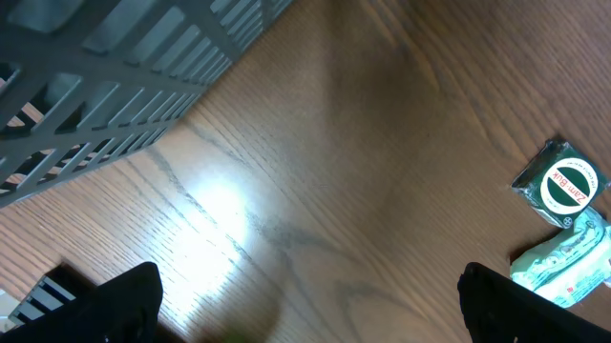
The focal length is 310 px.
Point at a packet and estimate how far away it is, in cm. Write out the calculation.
Pixel: (560, 270)
Edges: (551, 239), (589, 291)
Size in the image = sqrt((589 - 551)**2 + (291 - 239)**2) = 64 px
Actual size ~ 6.3 cm
Distance from the camera = focal length * actual size / size in the image = 310 * 6.3 / 64 = 30.5 cm
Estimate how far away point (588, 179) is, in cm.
29.6
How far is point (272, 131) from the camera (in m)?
0.300
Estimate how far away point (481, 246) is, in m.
0.328
